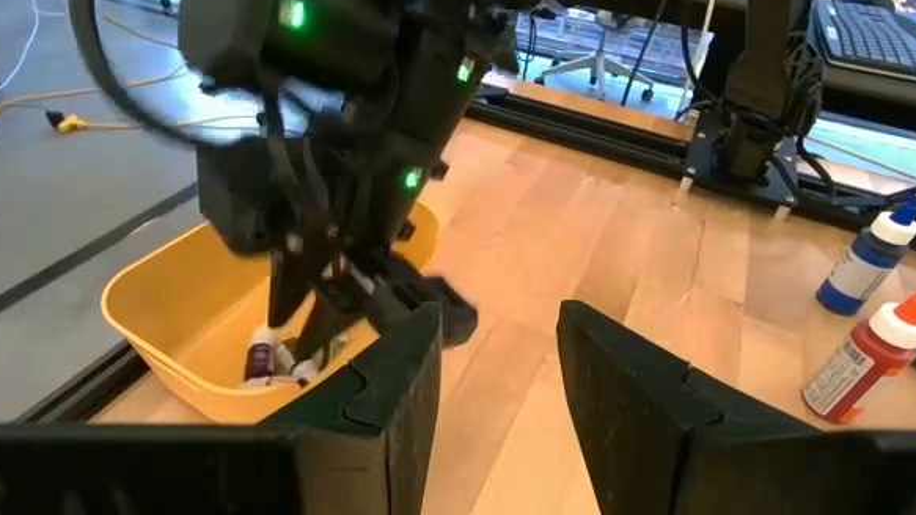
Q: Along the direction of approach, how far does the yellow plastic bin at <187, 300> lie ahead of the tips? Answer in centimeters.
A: 23 centimeters.
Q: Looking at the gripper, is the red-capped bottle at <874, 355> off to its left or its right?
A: Right.
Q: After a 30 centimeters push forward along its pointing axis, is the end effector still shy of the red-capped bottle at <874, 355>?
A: Nope.
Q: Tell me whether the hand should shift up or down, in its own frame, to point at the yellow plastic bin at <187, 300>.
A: Down.
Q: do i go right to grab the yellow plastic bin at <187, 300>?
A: Nope.
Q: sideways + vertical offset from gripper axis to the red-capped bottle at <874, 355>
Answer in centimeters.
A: 26 centimeters right and 13 centimeters down.
